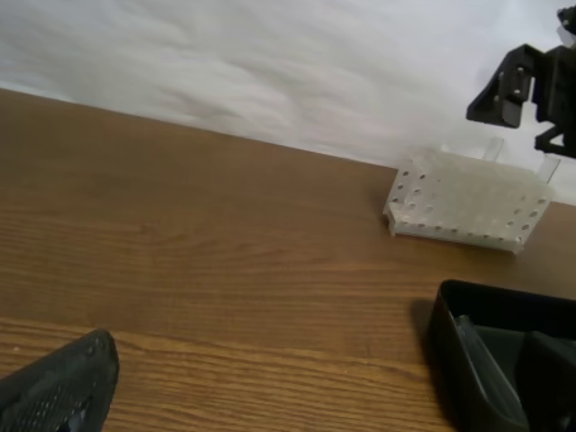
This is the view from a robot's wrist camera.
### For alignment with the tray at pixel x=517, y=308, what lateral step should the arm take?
For the tray at pixel x=517, y=308: 7.1 in right.

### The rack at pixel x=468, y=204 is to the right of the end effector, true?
yes

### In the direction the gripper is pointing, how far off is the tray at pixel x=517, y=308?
Something like 9.0 in.

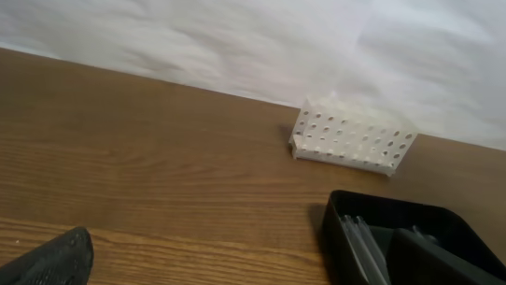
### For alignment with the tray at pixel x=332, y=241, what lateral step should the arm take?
For the tray at pixel x=332, y=241: 3.9 in right.

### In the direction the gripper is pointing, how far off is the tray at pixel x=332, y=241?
Something like 6.9 in.

